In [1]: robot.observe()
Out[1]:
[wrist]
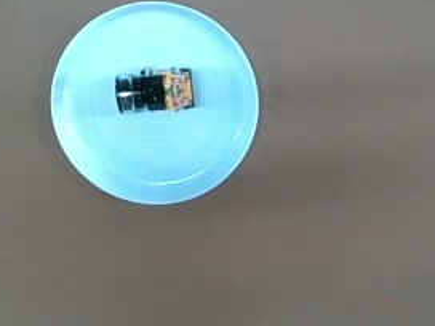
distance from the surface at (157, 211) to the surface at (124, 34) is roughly 171 mm
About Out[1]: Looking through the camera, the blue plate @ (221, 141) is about 575 mm away.
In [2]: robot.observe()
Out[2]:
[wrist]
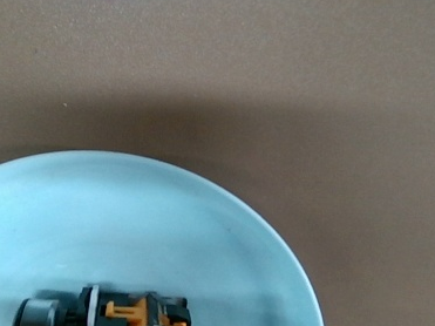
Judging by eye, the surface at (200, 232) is 180 mm from the camera.
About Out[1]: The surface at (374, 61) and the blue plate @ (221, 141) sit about 157 mm from each other.
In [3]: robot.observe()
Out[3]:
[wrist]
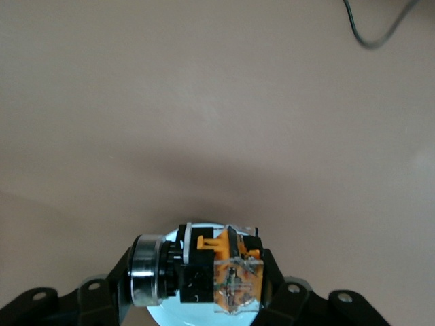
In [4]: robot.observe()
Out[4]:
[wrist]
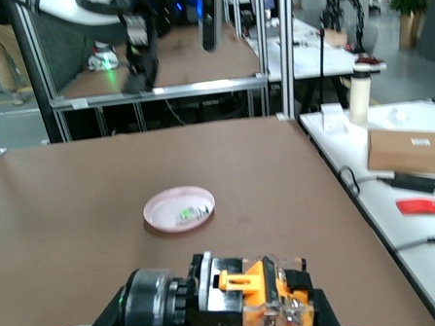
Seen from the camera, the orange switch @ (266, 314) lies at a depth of 120 mm.
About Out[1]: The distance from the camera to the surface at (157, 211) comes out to 597 mm.
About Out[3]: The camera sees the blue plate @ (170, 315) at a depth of 395 mm.
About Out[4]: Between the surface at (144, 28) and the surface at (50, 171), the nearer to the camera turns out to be the surface at (144, 28).
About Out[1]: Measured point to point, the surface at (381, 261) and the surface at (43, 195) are 333 mm apart.
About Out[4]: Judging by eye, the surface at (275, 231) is 885 mm from the camera.
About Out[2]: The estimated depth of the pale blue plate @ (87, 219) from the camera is 174 mm.
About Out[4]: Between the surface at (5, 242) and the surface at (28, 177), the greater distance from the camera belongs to the surface at (28, 177).
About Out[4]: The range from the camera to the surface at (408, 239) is 805 mm.
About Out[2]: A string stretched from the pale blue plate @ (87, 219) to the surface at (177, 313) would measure 51 mm.
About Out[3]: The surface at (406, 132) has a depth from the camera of 381 mm.
